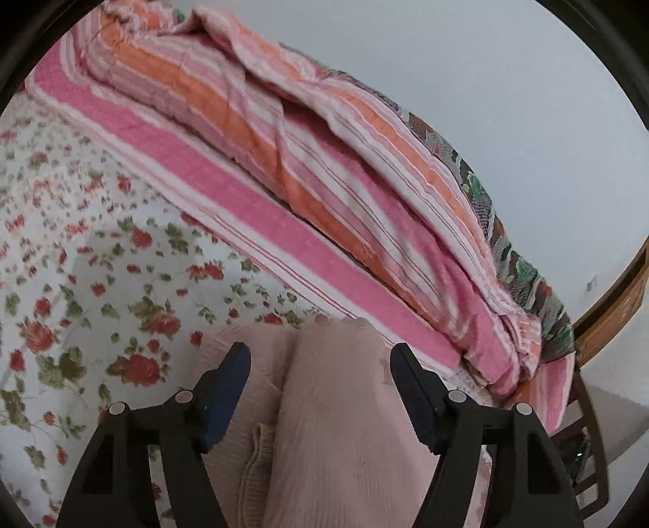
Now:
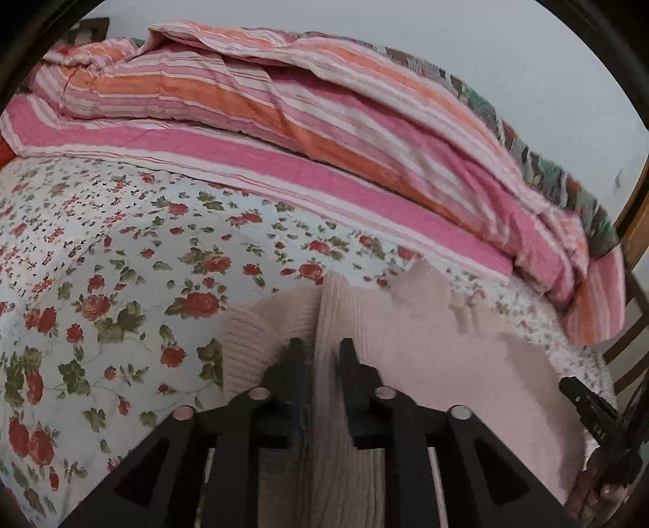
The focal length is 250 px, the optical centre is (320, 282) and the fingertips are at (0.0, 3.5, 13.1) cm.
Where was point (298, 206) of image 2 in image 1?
[264, 268]
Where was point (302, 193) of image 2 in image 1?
[272, 253]
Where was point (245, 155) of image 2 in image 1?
[229, 190]
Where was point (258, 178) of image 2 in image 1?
[233, 223]
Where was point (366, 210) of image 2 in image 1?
[330, 286]
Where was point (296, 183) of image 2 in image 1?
[269, 238]
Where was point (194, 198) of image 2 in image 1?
[161, 229]
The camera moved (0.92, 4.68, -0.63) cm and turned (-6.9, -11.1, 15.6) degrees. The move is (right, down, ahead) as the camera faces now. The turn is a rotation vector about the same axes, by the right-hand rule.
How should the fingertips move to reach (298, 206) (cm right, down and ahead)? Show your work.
Same point in image 1: (264, 268)
Lens distortion: too large to triangulate
Depth ~ 26.5 cm
Right of the camera ~ -2.4 cm
Down from the camera ~ -8.3 cm
From the fingertips = (right, down, depth) - fingertips = (-2.4, -8.3, 26.5) - (0.0, 3.5, 13.1) = (-2.4, -11.8, 13.4) cm
Would closing now pinch that exact spot? no
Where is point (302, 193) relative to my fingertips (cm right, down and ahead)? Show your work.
Same point in image 1: (272, 253)
Lens distortion: too large to triangulate
Depth ~ 27.8 cm
Right of the camera ~ -2.1 cm
Down from the camera ~ -10.4 cm
From the fingertips = (right, down, depth) - fingertips = (-2.1, -10.4, 27.8) - (0.0, 3.5, 13.1) = (-2.1, -13.9, 14.7) cm
Would closing now pinch that exact spot? no
